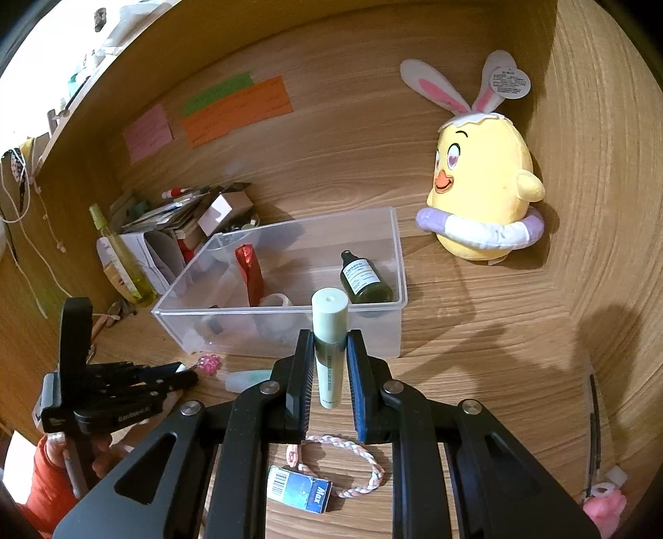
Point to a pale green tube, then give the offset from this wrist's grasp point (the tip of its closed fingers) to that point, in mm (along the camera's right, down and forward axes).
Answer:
[329, 344], offset (0, -6, -21)

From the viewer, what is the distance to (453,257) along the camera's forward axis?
0.306 meters

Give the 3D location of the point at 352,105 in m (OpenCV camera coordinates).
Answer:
(0.037, -0.245, 0.309)

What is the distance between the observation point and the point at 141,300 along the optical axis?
40.4cm

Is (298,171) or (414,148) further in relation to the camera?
(298,171)

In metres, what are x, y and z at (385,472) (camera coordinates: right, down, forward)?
(0.042, 0.141, 0.140)

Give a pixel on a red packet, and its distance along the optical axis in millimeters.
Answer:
(249, 270), 309 millimeters

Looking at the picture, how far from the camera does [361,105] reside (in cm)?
30.8

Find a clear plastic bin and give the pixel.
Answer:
(372, 328)

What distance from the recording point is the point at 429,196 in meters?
0.355

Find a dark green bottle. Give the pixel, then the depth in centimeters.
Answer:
(364, 278), 24.9 centimeters

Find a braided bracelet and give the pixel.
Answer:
(356, 456)

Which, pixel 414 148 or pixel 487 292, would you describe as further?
pixel 414 148

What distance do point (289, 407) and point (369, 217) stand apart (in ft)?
0.874

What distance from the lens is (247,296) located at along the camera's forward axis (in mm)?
350

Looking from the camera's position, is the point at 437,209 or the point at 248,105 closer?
the point at 437,209

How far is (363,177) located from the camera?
1.245 ft

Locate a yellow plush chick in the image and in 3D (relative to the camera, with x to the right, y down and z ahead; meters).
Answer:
(480, 187), at (0.152, -0.087, 0.210)

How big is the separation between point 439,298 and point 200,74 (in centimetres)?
49.3

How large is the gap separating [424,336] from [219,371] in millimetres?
219

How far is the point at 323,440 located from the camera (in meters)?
0.169

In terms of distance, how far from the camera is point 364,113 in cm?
31.6

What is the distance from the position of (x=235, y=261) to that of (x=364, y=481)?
342 mm
